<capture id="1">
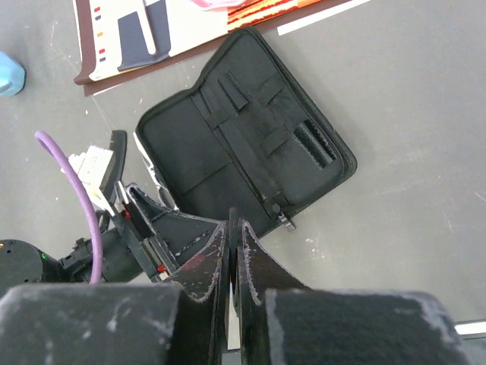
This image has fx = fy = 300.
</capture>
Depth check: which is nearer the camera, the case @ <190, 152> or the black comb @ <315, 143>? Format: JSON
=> {"value": "black comb"}
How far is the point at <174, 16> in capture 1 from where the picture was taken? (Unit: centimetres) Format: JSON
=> {"value_cm": 42}
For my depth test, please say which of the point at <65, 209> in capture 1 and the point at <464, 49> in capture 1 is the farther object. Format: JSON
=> {"value": "point at <65, 209> in capture 1"}
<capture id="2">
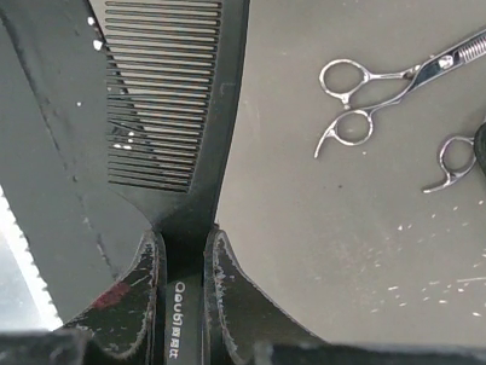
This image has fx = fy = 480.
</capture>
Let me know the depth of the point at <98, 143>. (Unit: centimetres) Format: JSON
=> {"value_cm": 33}
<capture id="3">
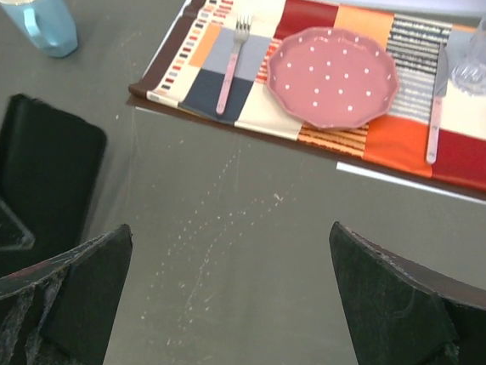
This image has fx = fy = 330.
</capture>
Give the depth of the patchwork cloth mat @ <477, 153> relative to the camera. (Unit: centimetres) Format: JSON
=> {"value_cm": 45}
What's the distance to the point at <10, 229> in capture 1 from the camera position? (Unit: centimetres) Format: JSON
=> {"value_cm": 56}
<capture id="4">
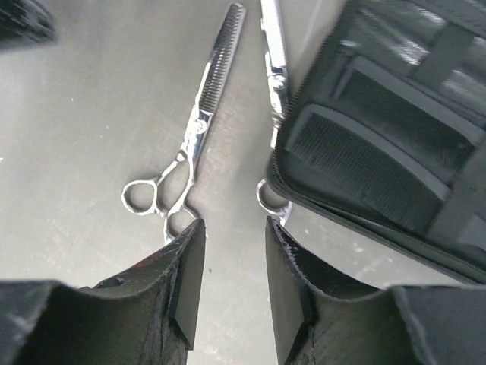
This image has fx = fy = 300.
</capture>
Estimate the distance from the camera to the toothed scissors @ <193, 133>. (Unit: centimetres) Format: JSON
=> {"value_cm": 19}
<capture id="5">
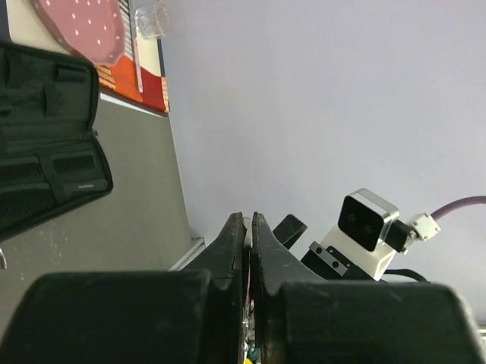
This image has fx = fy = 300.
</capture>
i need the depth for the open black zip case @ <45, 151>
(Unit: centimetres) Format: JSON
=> {"value_cm": 38}
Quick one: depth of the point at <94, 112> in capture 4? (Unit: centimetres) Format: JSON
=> {"value_cm": 19}
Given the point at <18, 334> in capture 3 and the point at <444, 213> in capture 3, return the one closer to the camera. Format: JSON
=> {"value": "point at <18, 334> in capture 3"}
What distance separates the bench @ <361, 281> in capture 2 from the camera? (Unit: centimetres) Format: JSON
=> {"value_cm": 33}
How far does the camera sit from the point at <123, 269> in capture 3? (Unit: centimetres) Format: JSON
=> {"value_cm": 14}
